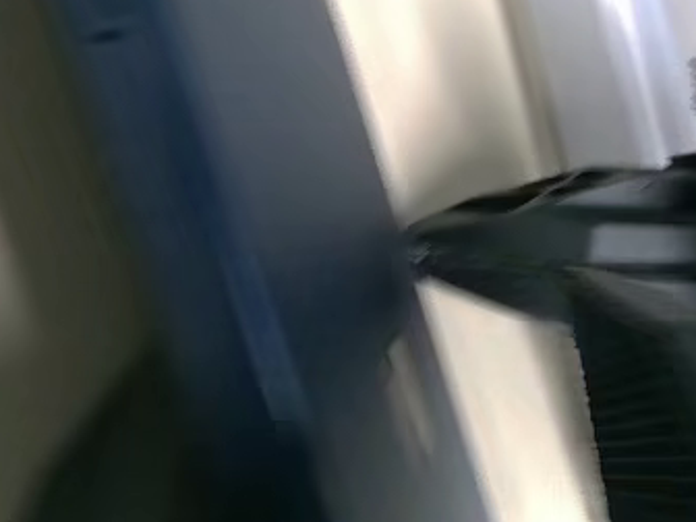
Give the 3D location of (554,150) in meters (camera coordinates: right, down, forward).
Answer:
(0.065, -0.035, 0.255)

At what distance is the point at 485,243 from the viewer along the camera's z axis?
0.489 ft

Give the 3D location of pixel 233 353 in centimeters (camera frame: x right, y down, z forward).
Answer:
(-1.0, 0.8, 7.2)

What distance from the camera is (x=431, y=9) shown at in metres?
0.20

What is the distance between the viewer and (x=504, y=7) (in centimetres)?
25.2

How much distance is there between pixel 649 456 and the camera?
75mm

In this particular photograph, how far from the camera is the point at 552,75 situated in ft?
0.84

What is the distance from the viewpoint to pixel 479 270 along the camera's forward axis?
15.0cm

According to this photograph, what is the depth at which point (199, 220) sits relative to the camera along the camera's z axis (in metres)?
0.07

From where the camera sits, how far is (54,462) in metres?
0.07

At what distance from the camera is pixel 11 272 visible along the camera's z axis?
0.08 m
